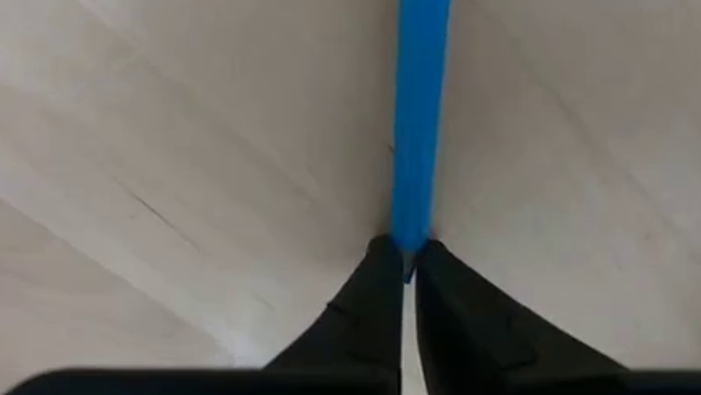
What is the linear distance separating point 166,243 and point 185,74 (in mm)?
41

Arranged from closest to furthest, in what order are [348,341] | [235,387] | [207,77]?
[235,387] < [348,341] < [207,77]

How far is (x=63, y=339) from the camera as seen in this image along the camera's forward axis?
0.452ft

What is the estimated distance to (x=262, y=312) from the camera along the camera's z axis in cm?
12.5

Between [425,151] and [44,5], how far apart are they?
0.072m

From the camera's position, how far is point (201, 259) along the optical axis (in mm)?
118

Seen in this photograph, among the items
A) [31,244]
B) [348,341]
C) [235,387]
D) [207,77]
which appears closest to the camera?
[235,387]

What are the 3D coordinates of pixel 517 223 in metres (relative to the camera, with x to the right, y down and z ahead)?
(0.034, 0.005, 0.105)

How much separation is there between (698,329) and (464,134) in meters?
0.073

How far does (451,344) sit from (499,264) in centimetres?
3.9

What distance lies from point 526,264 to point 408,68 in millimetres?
51

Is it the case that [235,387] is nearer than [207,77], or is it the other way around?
[235,387]

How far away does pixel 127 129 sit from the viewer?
10.1 cm

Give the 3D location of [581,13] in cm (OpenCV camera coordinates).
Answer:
(3.7, -3.0, 8.1)

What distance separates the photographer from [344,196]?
105 mm

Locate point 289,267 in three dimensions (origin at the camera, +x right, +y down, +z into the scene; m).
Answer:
(-0.014, 0.015, 0.116)

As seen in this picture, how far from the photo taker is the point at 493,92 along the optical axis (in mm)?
90

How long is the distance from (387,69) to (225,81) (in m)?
0.029

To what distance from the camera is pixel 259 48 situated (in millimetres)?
89

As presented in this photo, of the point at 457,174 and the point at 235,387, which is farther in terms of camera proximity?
the point at 457,174

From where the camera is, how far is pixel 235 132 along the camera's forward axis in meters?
0.099

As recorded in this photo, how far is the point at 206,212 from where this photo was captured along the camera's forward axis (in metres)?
0.110
